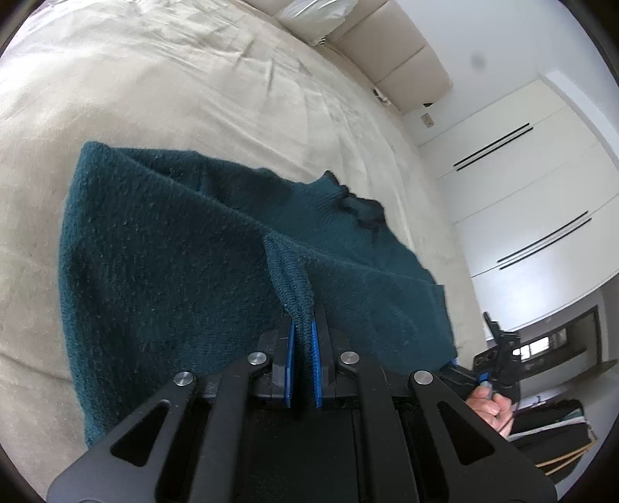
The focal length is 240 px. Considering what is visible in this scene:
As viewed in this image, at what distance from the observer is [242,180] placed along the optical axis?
153 millimetres

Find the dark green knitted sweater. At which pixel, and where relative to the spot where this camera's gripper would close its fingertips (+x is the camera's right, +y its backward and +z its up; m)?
(163, 252), offset (-0.070, 0.027, 0.033)

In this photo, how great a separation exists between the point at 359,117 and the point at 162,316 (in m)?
0.60

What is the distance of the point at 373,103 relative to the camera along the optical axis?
0.89 m

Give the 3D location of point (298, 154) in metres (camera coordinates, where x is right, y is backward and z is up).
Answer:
(-0.006, -0.229, 0.095)

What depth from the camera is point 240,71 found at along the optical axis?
21.7 cm

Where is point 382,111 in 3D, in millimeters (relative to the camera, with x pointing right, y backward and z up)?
(357, -937, 639)

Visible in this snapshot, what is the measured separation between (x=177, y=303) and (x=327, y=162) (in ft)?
0.75

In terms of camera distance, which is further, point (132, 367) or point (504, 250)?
point (504, 250)

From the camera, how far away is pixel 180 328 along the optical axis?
102 mm

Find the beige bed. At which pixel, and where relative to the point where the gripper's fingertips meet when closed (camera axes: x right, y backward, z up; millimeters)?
(174, 85), offset (-102, -3, 163)

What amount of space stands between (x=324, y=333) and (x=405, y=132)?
4.846 feet

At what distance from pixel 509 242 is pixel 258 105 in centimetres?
198.2

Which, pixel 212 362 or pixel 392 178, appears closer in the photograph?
pixel 212 362

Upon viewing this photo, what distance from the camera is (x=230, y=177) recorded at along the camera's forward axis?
14.5 centimetres

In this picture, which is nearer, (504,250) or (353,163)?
(353,163)

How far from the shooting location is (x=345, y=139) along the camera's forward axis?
0.36m

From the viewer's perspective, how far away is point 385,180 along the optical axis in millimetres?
426

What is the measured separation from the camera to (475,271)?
1527 mm
